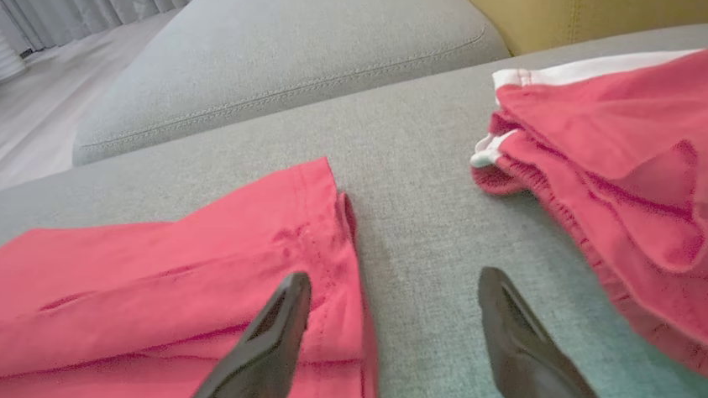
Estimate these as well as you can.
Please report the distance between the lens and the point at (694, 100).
5.9 inches.
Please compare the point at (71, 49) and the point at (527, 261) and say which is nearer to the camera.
The point at (527, 261) is closer to the camera.
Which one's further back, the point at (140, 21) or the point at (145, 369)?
The point at (140, 21) is further.
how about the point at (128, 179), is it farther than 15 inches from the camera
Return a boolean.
False
